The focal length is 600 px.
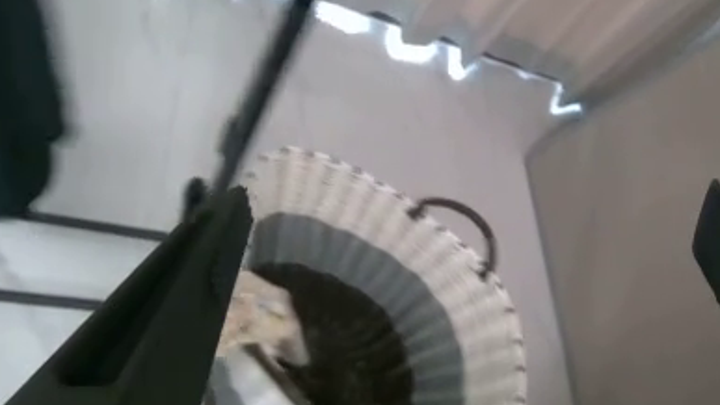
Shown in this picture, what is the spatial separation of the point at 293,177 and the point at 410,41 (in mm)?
887

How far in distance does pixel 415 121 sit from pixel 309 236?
66.2 cm

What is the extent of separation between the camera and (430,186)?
1.485 m

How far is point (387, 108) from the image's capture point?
5.013ft

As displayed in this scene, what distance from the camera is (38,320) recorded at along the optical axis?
1.023 meters

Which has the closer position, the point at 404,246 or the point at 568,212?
the point at 404,246

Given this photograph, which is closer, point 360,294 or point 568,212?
point 360,294

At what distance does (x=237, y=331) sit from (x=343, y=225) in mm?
334

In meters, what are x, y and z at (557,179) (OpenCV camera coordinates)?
(0.523, -0.062, 1.556)

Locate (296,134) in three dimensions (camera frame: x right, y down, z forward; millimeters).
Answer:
(-137, -152, 1383)

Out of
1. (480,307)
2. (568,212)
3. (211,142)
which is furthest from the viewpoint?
(568,212)

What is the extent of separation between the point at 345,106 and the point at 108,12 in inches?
20.90

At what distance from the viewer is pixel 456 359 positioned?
36.41 inches

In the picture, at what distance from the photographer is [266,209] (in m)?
0.905

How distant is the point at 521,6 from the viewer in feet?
4.881

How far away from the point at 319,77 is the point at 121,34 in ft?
1.403

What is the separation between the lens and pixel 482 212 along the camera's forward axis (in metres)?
1.522

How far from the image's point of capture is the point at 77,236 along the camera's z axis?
110.5cm

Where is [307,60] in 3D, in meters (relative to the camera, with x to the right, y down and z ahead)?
(-0.121, -0.342, 1.484)

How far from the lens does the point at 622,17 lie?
1.568 meters

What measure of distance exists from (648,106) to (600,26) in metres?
0.355

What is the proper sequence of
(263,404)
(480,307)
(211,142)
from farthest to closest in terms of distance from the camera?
(211,142), (480,307), (263,404)

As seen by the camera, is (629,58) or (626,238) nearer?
(626,238)
